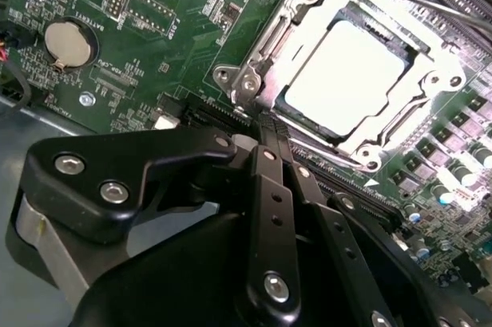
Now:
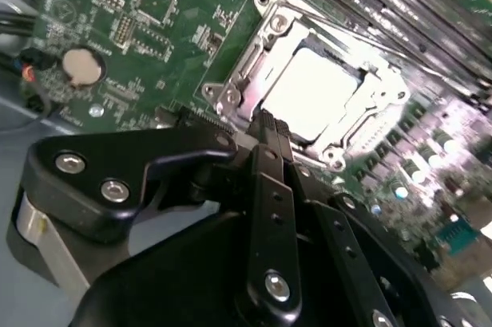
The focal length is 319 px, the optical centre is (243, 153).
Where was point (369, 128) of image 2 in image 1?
[413, 122]
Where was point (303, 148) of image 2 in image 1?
[334, 145]
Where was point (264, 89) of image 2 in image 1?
[290, 73]
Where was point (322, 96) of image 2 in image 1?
[360, 82]
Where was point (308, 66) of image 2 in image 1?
[345, 44]
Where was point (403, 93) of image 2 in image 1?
[458, 79]
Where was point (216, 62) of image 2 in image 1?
[231, 39]
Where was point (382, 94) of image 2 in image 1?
[434, 80]
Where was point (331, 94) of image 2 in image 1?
[372, 79]
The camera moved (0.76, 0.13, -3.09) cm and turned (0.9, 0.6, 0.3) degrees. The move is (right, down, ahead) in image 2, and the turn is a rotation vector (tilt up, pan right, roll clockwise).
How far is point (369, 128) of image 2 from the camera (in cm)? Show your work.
Match in image 1: (413, 122)
Lens distortion: small
Without the rotation = (413, 122) rotated by (-0.9, -0.6, -0.3) degrees = (408, 126)
Disparity in x = 408 - 369 = 39 px
Pixels from centre = 408 - 243 = 165 px
Depth = (focal length · move right - pixels from centre · move ahead) / disparity = (319 · 0.76 - 165 · (-3.09)) / 39 = (242.44 - (-509.85)) / 39 = 752.29 / 39 = 19.3 cm
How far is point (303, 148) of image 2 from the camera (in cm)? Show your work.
Match in image 1: (334, 145)
Lens distortion: small
Without the rotation = (334, 145) rotated by (-0.9, -0.6, -0.3) degrees = (330, 150)
Disparity in x = 330 - 303 = 27 px
Pixels from centre = 330 - 243 = 87 px
Depth = (focal length · move right - pixels from centre · move ahead) / disparity = (319 · 0.76 - 87 · (-3.09)) / 27 = (242.44 - (-268.83)) / 27 = 511.27 / 27 = 18.9 cm
